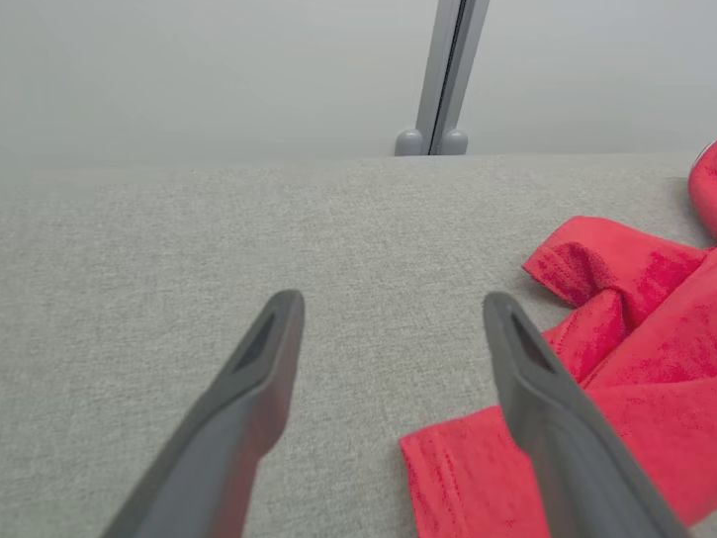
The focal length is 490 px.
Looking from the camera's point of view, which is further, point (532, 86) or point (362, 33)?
point (532, 86)

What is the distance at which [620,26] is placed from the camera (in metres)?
0.63

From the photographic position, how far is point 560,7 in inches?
23.77

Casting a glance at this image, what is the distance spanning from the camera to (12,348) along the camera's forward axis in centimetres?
22.5

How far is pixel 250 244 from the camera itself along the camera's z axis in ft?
0.95

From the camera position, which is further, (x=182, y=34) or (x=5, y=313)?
(x=182, y=34)

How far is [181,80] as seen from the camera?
59.8 centimetres

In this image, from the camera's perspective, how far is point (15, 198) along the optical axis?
324 millimetres

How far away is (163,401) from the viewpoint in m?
0.21

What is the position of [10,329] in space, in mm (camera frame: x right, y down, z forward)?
(-160, 28, 233)

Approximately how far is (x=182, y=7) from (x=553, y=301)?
513mm

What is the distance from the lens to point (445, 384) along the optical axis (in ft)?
0.72

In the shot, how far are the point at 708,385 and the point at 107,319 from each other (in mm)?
269

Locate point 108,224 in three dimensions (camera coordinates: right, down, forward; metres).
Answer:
(-0.149, -0.026, 0.301)

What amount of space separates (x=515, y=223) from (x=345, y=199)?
11.8cm

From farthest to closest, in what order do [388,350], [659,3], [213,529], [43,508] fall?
[659,3]
[388,350]
[43,508]
[213,529]

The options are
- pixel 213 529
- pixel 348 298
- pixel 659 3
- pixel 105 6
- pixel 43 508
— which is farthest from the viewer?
pixel 659 3

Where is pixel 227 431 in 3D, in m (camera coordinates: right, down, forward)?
(-0.019, 0.024, 0.074)

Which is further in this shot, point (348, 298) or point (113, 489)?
point (348, 298)

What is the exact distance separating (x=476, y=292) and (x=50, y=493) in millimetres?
207

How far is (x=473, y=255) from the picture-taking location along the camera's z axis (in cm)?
28.9

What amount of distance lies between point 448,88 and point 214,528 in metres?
0.68

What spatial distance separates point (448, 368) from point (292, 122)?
0.51 metres
